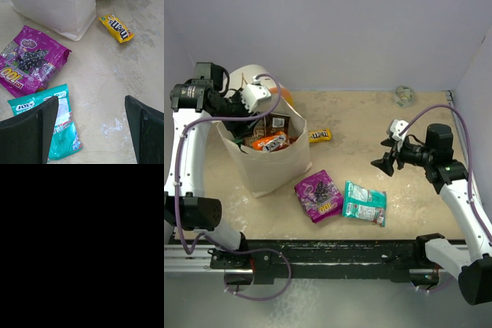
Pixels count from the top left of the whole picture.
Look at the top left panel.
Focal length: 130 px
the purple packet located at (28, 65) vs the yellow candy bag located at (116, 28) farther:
yellow candy bag
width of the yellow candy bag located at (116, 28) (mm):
49
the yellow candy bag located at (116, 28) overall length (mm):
110
